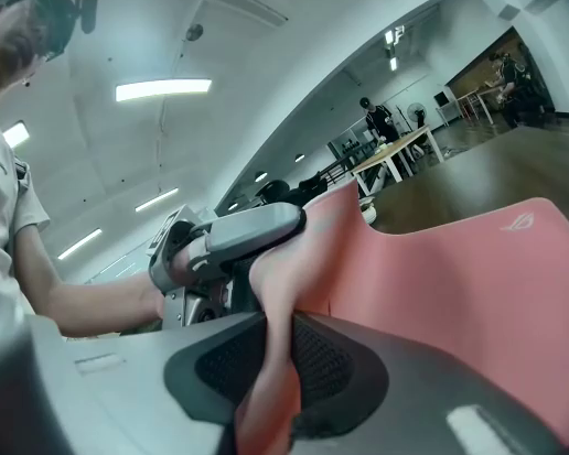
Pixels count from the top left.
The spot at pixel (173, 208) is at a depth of 4.63 m.
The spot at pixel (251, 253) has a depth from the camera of 0.13 m.
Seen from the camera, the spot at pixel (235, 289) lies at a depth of 0.14 m.
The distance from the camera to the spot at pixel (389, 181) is 3.07 m.
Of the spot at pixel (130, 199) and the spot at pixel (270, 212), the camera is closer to the spot at pixel (270, 212).
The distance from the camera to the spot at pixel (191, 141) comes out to 3.59 m.
